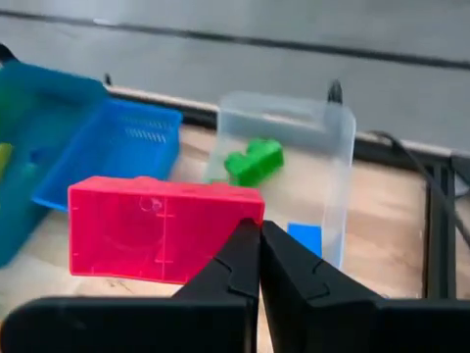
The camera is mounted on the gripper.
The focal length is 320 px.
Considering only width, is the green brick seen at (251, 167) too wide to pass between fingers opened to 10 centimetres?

No

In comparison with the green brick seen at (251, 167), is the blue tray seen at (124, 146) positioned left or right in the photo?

Left

